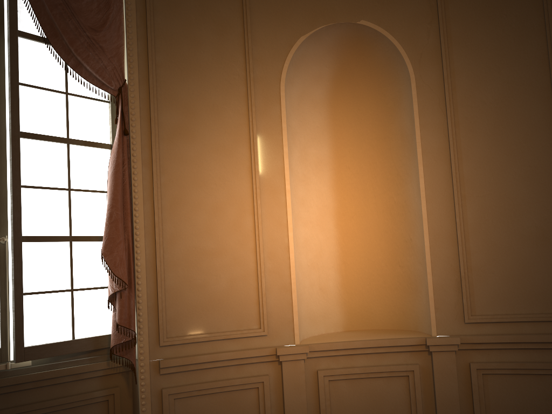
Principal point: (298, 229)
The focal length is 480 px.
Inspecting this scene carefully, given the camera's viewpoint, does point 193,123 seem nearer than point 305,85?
Yes

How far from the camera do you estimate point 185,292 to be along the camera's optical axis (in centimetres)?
310

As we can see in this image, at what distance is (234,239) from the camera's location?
3.23 metres

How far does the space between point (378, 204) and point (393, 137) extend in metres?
0.52

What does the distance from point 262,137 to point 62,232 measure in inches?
56.3

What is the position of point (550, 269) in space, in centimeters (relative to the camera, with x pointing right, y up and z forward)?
(163, -26, 308)

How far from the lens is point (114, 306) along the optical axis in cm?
296

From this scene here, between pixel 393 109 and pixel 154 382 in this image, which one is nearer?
pixel 154 382

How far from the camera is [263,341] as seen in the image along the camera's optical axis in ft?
10.5

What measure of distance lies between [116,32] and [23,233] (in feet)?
4.59

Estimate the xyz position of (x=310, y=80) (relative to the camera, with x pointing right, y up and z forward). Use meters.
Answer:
(0.10, 1.17, 3.74)

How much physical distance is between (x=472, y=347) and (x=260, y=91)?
2.26m

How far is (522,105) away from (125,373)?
3.18 metres

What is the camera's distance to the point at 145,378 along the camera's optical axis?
9.72 ft

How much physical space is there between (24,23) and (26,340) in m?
1.90

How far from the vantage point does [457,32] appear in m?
3.33

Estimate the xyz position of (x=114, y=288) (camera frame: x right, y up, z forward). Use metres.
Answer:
(-1.11, -0.36, 2.90)

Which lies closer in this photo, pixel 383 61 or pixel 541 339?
pixel 541 339

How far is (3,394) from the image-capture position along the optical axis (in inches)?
108

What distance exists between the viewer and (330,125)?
3.83 metres

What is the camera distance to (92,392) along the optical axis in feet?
9.89
